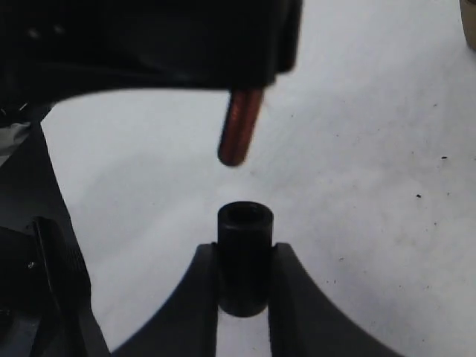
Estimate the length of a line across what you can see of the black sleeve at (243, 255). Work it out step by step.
True size ~ 3.6 cm
Edge pixels: (242, 317), (245, 201)
Size in pixels = sqrt((245 - 242)**2 + (317 - 201)**2) = 116 px
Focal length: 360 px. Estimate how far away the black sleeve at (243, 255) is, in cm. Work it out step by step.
Distance = focal length * true size / size in pixels = 360 * 3.6 / 116 = 11.2 cm
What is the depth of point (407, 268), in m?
0.232
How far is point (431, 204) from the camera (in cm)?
24.0
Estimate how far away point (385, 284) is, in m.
0.235
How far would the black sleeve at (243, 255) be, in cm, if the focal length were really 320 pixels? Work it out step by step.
Distance = focal length * true size / size in pixels = 320 * 3.6 / 116 = 9.9 cm
